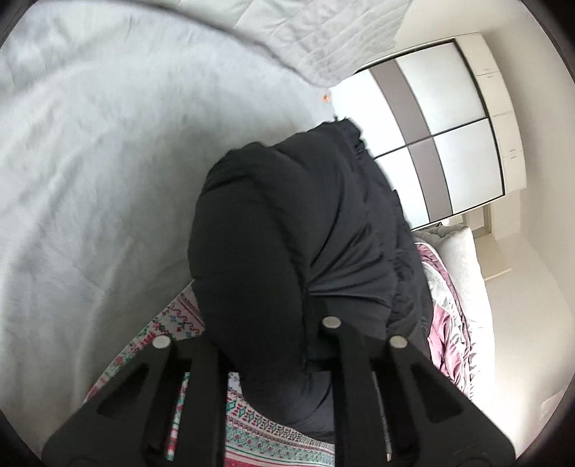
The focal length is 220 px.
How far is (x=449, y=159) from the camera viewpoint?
1674 mm

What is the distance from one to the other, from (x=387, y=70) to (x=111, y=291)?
2.483 metres

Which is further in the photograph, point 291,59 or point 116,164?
point 291,59

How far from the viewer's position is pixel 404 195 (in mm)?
1982

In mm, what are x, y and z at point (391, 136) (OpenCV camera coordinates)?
(1085, -898, 1823)

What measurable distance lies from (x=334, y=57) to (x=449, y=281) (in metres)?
0.942

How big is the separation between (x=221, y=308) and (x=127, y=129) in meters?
0.188

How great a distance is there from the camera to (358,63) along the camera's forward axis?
3.147 feet

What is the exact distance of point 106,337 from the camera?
0.346 ft

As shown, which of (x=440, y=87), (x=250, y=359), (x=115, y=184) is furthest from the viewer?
(x=440, y=87)

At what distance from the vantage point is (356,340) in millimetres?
71

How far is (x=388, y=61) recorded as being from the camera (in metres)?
1.537

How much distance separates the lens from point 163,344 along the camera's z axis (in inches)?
2.56

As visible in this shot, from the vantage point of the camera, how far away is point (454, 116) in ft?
4.859

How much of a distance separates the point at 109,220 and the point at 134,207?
0.027m

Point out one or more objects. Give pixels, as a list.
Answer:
- black padded jacket (288,230)

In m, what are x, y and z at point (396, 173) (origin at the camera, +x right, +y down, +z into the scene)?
(1.159, -0.550, 1.937)

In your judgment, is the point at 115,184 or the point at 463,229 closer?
the point at 115,184
